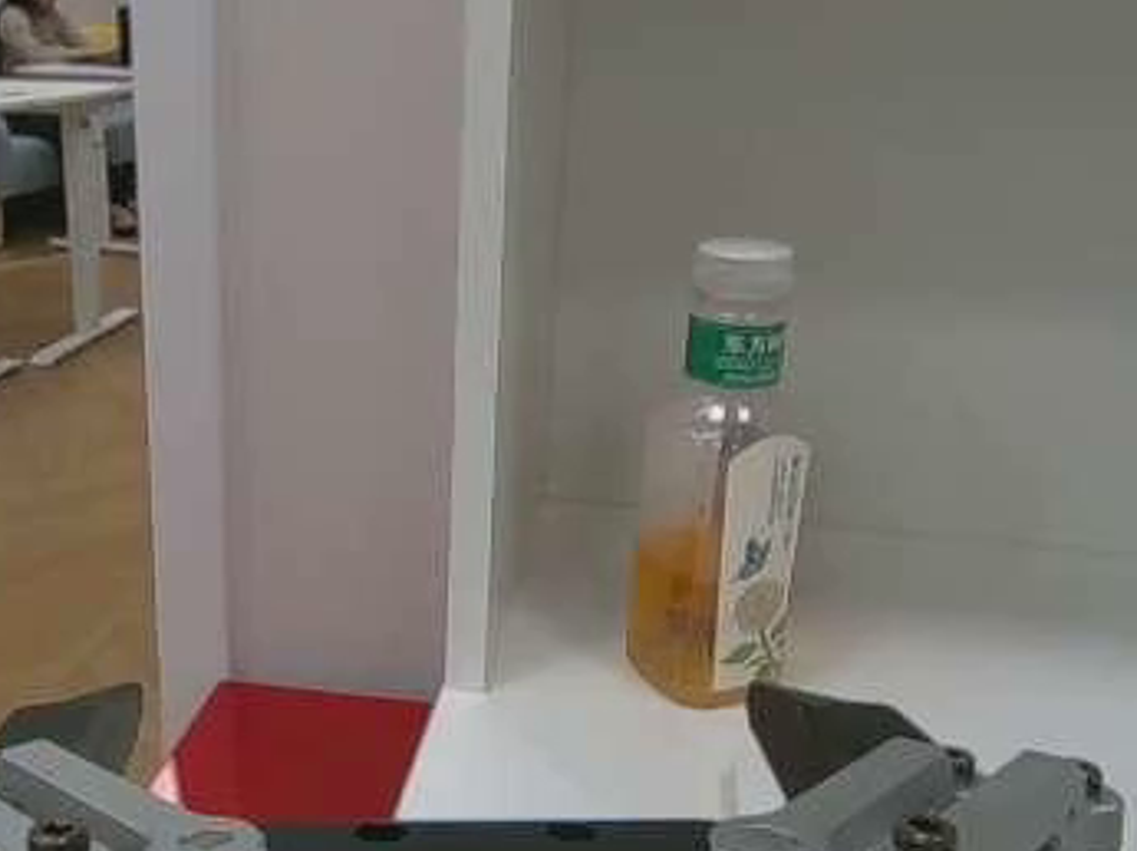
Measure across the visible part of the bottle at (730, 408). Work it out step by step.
Actual size ≈ 20.4 cm
Edges: (697, 705), (750, 240)
Apparent size = √((750 − 697)² + (705 − 240)²) = 468 px
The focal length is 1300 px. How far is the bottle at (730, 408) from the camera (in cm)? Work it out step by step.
Depth = focal length × actual size / apparent size = 1300 × 20.4 / 468 = 56.7 cm
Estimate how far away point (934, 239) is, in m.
0.703
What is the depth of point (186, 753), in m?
0.806
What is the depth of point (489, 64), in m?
0.497
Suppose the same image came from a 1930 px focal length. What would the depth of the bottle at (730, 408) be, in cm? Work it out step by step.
Depth = focal length × actual size / apparent size = 1930 × 20.4 / 468 = 84.1 cm
